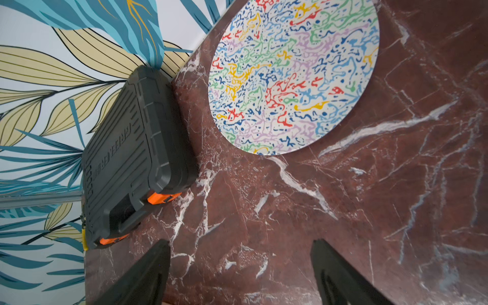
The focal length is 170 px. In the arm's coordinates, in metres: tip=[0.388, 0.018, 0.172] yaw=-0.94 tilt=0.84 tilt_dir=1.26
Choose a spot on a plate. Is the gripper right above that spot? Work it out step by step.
Plate: at (293, 61)
Going straight down, the gripper lands at: (307, 211)
Gap right in the picture ≈ -0.004 m
Gap up in the picture ≈ 0.198 m
Picture right, in the arm's axes = (cos(yaw), sin(yaw)) = (cos(-0.94), sin(-0.94)) = (0.590, -0.808)
Picture up, in the arm's axes = (-sin(yaw), cos(yaw)) = (0.808, 0.590)
Move = gap right · picture right + gap up · picture up = -0.004 · (0.590, -0.808) + 0.198 · (0.808, 0.590) = (0.158, 0.120) m
Goal = tip + move = (0.388, 0.018) + (0.158, 0.120) = (0.546, 0.138) m
Length of the move = √(0.158² + 0.120²) = 0.198 m
Lined up (within 0.02 m)? 0.198 ≥ 0.02, so no
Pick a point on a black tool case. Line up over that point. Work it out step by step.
Black tool case: at (138, 158)
Going straight down, the gripper lands at: (307, 211)
Gap right in the picture ≈ -0.288 m
Gap up in the picture ≈ 0.075 m
Picture right, in the arm's axes = (cos(yaw), sin(yaw)) = (cos(-0.94), sin(-0.94)) = (0.590, -0.808)
Picture up, in the arm's axes = (-sin(yaw), cos(yaw)) = (0.808, 0.590)
Move = gap right · picture right + gap up · picture up = -0.288 · (0.590, -0.808) + 0.075 · (0.808, 0.590) = (-0.109, 0.277) m
Goal = tip + move = (0.388, 0.018) + (-0.109, 0.277) = (0.279, 0.295) m
Length of the move = √((-0.109)² + 0.277²) = 0.298 m
Lined up to begin with (within 0.02 m)? 0.298 ≥ 0.02, so no
